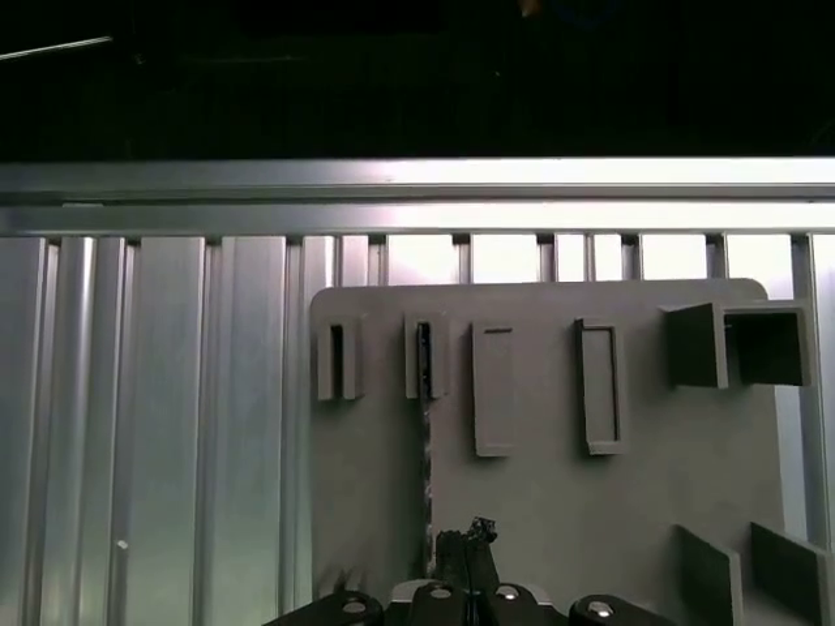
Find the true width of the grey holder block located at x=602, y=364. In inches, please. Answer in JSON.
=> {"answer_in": 0.7}
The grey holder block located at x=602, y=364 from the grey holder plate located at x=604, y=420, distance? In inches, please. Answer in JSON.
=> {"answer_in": 0.9}
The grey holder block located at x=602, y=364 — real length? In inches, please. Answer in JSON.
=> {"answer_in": 2.2}
